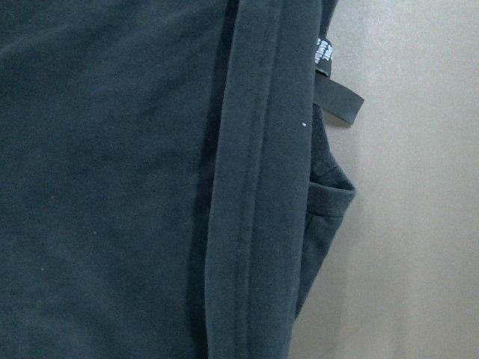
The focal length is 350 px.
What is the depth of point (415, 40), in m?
0.208
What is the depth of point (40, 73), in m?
0.191
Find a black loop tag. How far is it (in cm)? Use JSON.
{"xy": [323, 56], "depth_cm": 19.8}
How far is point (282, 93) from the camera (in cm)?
17.2
